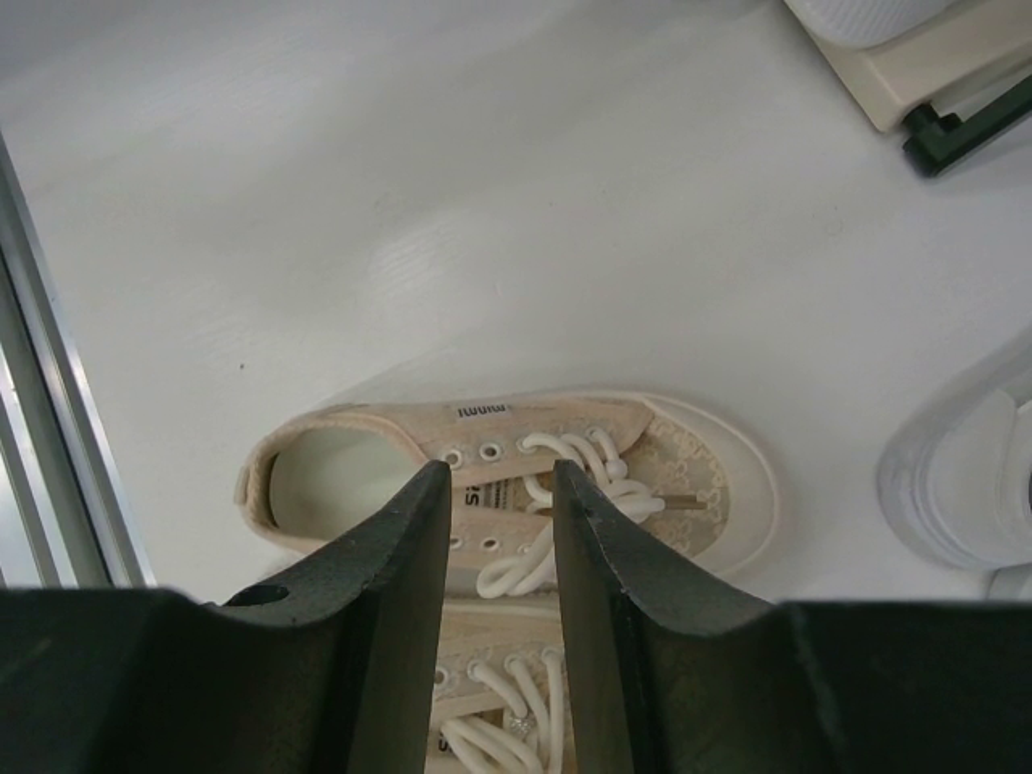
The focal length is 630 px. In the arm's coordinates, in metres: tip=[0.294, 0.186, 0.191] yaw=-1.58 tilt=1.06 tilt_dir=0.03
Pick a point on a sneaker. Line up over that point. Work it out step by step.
Sneaker: at (682, 474)
Spot straight below the gripper: (524, 493)
Gap right in the picture ≈ 0.068 m
Gap up in the picture ≈ 0.009 m
Picture right, in the arm's axes = (cos(yaw), sin(yaw)) = (cos(-1.58), sin(-1.58)) = (-0.009, -1.000)
Picture up, in the arm's axes = (-sin(yaw), cos(yaw)) = (1.000, -0.009)
Move = gap right · picture right + gap up · picture up = 0.068 · (-0.009, -1.000) + 0.009 · (1.000, -0.009) = (0.008, -0.068) m
Target = tip + move = (0.294, 0.186) + (0.008, -0.068) = (0.302, 0.118) m
Distance to move = √(0.008² + (-0.068)²) = 0.068 m
Already lined up (within 0.02 m)? 0.068 ≥ 0.02, so no
